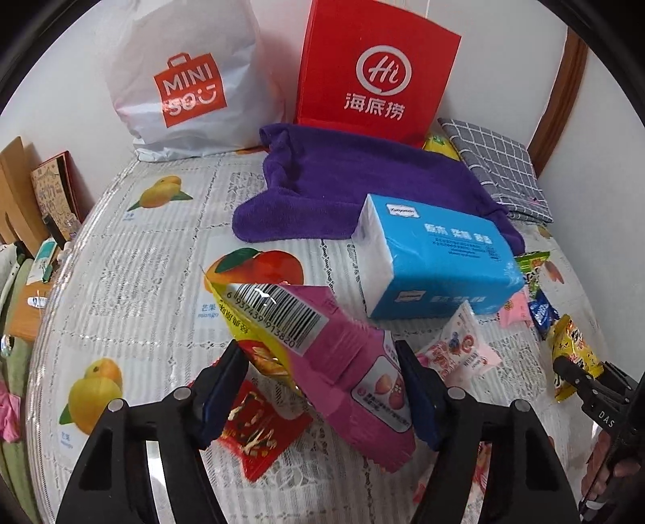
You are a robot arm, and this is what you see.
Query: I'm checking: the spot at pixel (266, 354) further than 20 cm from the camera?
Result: no
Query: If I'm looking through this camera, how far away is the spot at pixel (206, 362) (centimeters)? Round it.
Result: 15 cm
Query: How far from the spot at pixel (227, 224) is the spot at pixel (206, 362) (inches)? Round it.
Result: 5 in
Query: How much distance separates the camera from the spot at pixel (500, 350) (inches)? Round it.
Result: 7 in
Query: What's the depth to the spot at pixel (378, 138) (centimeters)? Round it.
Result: 34 cm
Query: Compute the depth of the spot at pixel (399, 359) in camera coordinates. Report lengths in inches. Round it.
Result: 4 in
